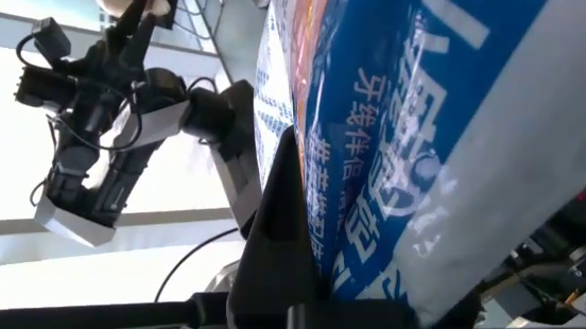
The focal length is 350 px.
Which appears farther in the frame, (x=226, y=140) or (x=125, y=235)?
(x=125, y=235)

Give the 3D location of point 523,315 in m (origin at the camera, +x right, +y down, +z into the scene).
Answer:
(0.566, 0.371, 0.852)

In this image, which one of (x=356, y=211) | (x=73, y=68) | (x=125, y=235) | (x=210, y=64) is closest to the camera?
(x=356, y=211)

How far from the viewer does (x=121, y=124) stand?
1.724ft

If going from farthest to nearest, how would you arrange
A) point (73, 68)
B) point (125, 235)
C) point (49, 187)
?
point (125, 235) → point (49, 187) → point (73, 68)

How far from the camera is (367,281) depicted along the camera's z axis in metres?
0.066

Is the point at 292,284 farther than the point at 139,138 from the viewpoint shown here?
No

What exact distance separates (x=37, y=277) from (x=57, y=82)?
1489 millimetres

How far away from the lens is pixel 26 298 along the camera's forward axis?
58.53 inches

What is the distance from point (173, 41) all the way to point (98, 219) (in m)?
2.855

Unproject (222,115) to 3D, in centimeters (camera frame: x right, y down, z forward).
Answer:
(-11.8, -8.4, 58.5)

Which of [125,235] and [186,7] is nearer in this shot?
[125,235]

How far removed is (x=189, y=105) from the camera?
1.814 ft

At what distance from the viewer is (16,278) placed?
1521 mm

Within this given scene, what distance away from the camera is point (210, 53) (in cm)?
301.1

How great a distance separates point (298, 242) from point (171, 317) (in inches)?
13.13

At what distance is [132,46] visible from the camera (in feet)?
1.450

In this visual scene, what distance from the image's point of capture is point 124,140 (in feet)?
1.735

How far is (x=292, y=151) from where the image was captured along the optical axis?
9.6 cm

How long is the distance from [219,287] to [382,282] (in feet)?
1.543

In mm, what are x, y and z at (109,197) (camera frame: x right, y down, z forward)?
(-318, 58, 608)
